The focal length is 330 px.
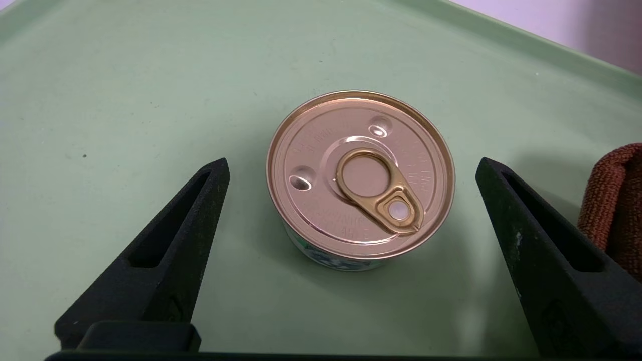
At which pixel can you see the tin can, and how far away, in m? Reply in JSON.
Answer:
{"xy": [360, 178], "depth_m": 0.116}

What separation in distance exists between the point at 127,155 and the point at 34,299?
0.220 ft

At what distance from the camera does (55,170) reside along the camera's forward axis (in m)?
0.147

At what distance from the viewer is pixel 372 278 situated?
0.439 feet

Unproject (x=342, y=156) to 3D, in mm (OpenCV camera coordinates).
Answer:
(7, -10, 118)

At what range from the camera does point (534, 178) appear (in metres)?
0.158

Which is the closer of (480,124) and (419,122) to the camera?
(419,122)

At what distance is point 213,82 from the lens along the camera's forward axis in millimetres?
174

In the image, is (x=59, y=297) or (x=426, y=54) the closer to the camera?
(x=59, y=297)

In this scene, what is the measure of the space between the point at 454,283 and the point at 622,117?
14.1 cm

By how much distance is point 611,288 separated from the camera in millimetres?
68

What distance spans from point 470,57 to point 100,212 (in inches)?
8.26

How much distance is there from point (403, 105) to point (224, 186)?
0.073 metres

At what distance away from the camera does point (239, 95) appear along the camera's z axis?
17.1 cm

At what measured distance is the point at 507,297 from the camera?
13.3cm

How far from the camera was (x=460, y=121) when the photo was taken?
0.561 ft

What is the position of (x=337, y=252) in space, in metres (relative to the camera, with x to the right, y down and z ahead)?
(0.004, 0.022, 0.104)

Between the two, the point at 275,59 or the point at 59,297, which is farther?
the point at 275,59
